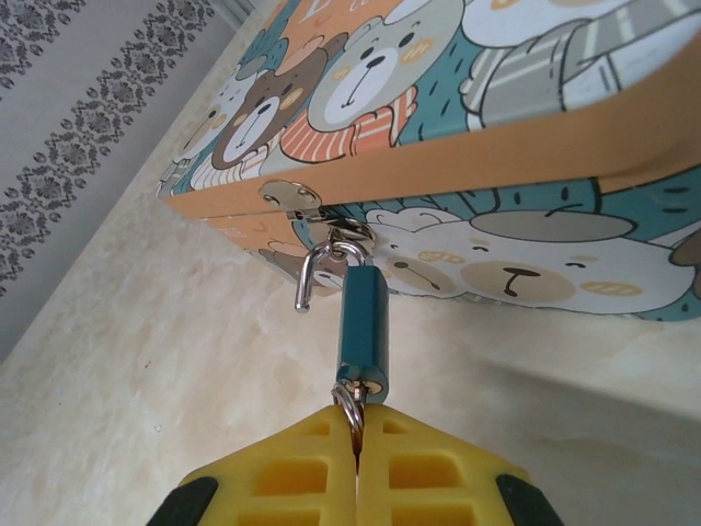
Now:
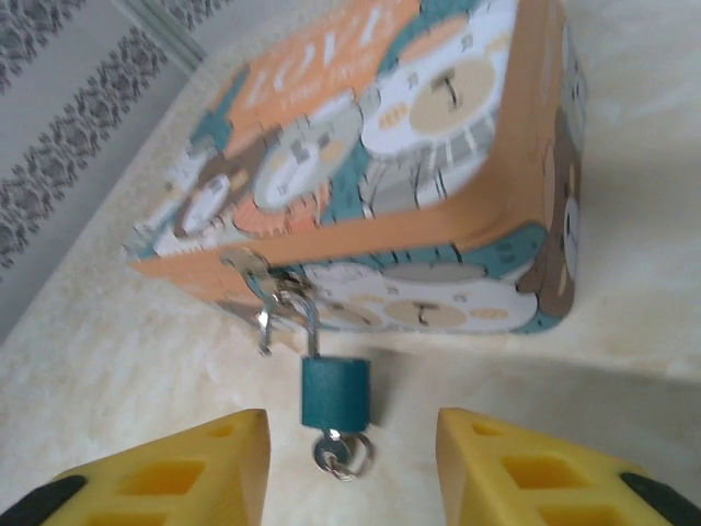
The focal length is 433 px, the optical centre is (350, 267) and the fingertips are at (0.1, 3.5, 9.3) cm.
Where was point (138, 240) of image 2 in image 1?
[176, 174]
